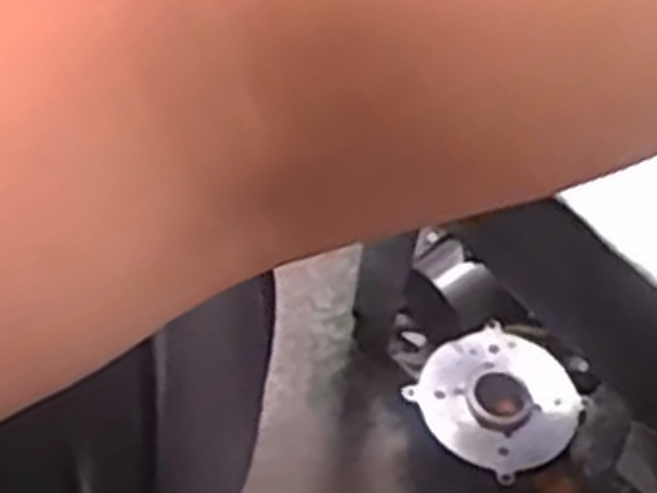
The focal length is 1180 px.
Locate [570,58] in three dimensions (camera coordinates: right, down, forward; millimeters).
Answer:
(49, -38, 240)

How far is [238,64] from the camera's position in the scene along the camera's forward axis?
22.4cm

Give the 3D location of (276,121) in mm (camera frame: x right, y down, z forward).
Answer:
(-10, -25, 234)

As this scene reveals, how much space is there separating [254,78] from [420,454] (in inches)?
29.77

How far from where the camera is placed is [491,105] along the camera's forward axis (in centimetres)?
24.0

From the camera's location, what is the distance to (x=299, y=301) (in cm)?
97.6

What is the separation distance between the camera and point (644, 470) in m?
0.89

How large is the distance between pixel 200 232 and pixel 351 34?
5.6 centimetres

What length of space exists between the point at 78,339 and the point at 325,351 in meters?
0.72

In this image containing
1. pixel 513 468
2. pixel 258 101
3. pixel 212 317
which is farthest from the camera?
pixel 513 468

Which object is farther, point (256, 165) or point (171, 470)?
point (171, 470)

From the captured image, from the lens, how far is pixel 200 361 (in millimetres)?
508

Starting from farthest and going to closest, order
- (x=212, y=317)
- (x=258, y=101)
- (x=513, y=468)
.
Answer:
(x=513, y=468) → (x=212, y=317) → (x=258, y=101)

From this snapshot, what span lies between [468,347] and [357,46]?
28.97 inches

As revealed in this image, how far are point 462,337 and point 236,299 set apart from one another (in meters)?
0.47

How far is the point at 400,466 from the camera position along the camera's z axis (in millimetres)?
952

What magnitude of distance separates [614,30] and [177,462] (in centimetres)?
33.9

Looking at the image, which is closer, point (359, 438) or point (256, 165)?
point (256, 165)

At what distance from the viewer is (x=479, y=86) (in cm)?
23.5

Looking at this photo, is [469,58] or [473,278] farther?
[473,278]

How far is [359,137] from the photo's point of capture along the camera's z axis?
0.24 meters

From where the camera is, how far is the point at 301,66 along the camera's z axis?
22.7 cm

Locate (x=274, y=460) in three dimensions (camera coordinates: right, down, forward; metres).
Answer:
(-0.044, 0.173, 0.953)
